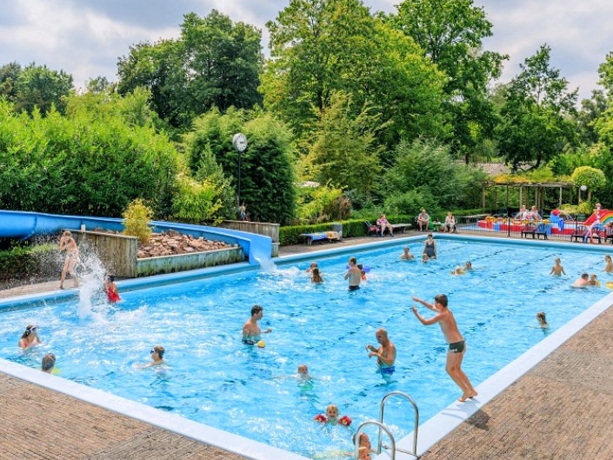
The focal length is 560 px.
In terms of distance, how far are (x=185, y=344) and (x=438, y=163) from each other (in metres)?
27.7

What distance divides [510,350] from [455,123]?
38416mm

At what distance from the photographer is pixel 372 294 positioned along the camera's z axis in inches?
660

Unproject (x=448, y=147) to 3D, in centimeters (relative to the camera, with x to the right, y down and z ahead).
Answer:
(951, -555, 3792)

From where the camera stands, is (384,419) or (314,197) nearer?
(384,419)

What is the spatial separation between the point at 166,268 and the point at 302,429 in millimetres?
9994

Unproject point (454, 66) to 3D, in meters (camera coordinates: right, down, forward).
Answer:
(12.02, -13.31, 45.87)

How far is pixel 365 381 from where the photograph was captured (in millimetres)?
9866

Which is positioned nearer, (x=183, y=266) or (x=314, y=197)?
(x=183, y=266)

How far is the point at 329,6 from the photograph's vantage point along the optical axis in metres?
36.8

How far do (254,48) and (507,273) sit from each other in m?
45.2

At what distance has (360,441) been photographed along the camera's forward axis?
6.58 metres

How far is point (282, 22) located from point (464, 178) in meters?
16.2

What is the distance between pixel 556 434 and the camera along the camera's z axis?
6.33m

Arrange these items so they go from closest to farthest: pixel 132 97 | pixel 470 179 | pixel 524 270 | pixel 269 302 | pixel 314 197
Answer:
pixel 269 302 → pixel 524 270 → pixel 314 197 → pixel 470 179 → pixel 132 97

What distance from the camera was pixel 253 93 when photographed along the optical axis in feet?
188

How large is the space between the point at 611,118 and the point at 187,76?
131ft

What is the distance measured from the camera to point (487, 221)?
3296 cm

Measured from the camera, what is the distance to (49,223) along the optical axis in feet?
56.0

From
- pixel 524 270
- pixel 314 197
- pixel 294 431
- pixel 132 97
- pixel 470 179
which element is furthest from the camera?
pixel 132 97

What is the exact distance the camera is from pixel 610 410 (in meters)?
7.06

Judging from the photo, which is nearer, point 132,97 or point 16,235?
point 16,235

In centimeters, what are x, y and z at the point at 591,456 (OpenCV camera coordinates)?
(291, 231, 583)
